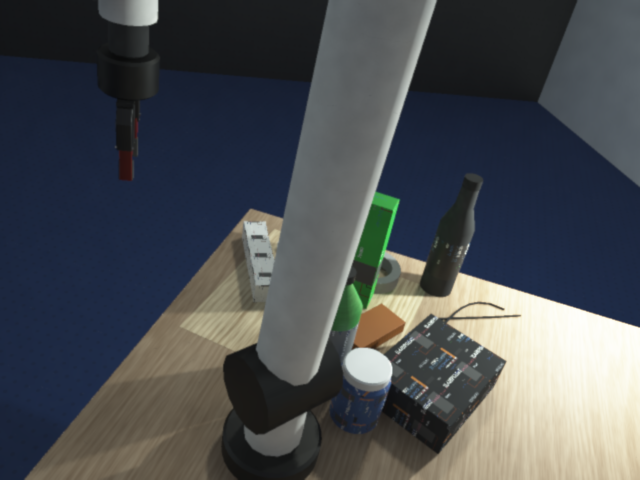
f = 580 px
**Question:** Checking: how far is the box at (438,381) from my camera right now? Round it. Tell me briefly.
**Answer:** Roughly 0.79 m from the viewpoint.

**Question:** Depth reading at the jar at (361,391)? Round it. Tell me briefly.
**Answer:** Somewhere near 0.72 m.

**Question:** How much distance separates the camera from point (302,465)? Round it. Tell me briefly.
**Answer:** About 0.68 m from the camera.

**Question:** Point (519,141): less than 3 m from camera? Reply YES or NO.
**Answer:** NO

